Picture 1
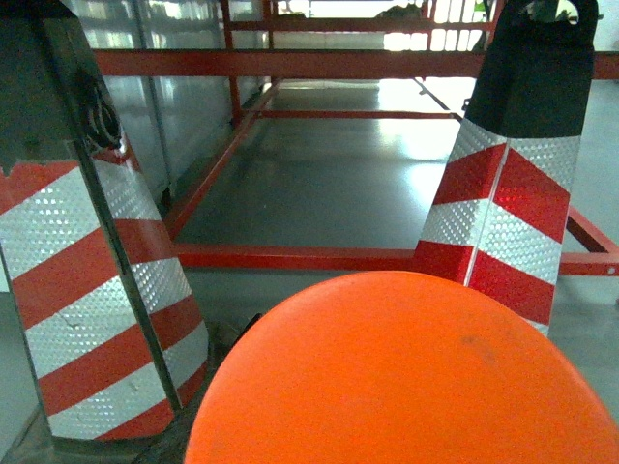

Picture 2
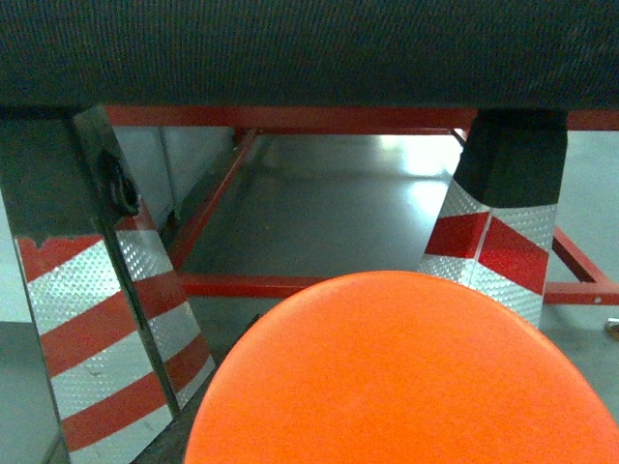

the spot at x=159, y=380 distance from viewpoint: 21.1 inches
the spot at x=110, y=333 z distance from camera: 19.5 inches
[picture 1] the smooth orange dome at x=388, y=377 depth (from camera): 2.8 inches
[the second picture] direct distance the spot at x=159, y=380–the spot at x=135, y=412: 2.7 inches
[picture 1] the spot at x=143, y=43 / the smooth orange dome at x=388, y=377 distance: 53.7 inches
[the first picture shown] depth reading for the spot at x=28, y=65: 14.2 inches
